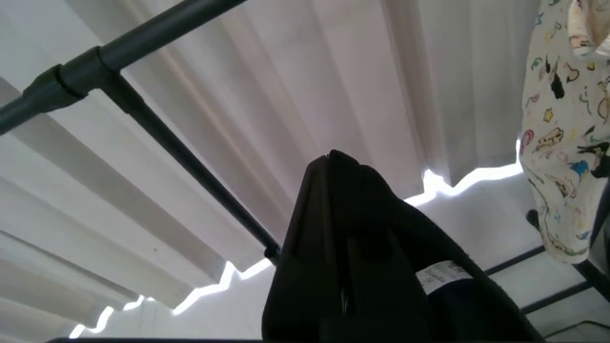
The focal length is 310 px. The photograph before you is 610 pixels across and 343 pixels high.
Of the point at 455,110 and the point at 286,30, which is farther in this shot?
the point at 455,110

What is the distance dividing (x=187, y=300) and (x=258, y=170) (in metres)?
0.801

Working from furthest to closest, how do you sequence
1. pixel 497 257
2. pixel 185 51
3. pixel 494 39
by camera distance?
pixel 497 257, pixel 494 39, pixel 185 51

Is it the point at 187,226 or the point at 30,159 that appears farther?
the point at 187,226

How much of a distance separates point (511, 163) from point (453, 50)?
0.610m

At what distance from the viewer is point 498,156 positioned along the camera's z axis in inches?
48.15

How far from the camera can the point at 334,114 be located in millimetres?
902

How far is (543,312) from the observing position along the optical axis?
3.045 ft

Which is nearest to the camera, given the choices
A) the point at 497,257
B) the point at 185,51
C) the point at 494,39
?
the point at 185,51

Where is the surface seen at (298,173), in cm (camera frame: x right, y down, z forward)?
(-0.8, 0.2, 103.1)

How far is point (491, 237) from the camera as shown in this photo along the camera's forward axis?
1.087 metres

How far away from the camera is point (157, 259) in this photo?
1.163 m

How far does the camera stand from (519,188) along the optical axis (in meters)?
1.136

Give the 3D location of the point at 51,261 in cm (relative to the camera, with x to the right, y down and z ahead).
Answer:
(-82.7, 29.3, 102.4)

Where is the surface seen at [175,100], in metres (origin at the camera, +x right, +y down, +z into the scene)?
(-0.303, -0.177, 0.750)

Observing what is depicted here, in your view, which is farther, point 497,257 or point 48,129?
point 497,257

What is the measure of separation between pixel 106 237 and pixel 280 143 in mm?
654

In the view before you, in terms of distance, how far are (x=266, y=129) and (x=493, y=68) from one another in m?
0.705

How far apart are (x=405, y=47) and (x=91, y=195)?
959 millimetres

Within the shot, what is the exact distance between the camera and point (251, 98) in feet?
2.626

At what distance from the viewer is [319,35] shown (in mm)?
724

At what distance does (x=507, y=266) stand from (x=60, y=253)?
147.5 centimetres

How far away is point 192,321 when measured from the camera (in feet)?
4.351
